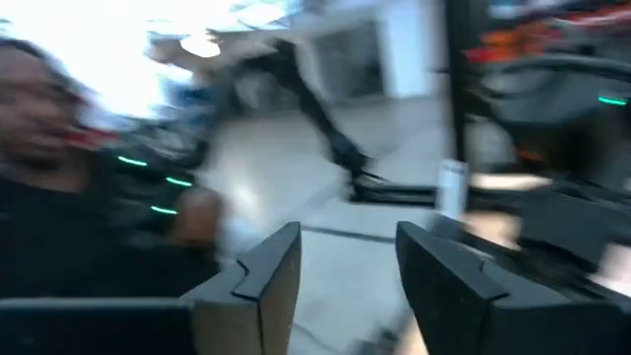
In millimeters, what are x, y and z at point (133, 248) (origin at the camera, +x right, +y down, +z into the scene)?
(-403, 151, 693)

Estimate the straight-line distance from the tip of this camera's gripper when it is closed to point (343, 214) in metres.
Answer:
2.664

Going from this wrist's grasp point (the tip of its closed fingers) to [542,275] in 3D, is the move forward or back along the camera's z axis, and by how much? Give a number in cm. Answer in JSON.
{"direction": "forward", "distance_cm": 11.5}

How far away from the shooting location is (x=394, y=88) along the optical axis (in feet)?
17.265

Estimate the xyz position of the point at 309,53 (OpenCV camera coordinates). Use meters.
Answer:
(-0.149, -2.147, 5.422)

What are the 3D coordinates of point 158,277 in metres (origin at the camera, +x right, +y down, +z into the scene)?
(-0.354, 0.217, 0.704)

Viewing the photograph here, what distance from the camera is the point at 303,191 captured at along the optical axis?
134.21 inches

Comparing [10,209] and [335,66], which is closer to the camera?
[10,209]

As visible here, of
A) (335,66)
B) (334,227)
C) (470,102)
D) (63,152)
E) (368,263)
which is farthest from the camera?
(335,66)

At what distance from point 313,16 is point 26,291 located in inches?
210.88

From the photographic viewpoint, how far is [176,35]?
3.758 meters

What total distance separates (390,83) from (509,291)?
5550 millimetres

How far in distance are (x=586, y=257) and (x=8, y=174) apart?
2.893ft

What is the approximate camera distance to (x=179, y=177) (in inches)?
34.52

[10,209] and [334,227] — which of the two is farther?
[334,227]

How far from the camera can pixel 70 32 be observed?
3349mm

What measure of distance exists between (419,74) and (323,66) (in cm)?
158.5

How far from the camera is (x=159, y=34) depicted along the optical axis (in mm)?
3682

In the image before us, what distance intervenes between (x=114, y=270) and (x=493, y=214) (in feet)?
2.498

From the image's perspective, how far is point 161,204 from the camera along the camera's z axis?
796 mm

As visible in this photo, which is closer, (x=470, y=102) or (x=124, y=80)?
(x=470, y=102)

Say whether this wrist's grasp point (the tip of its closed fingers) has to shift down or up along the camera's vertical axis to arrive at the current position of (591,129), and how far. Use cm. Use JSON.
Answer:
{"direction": "up", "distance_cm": 5.2}

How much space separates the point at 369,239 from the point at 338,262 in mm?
321

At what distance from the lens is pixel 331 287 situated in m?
1.873

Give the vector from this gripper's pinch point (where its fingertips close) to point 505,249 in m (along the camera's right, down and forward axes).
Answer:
(0.133, 0.035, 0.133)

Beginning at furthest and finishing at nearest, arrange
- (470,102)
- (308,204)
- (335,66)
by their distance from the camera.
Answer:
(335,66) → (308,204) → (470,102)

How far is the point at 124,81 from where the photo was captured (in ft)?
11.927
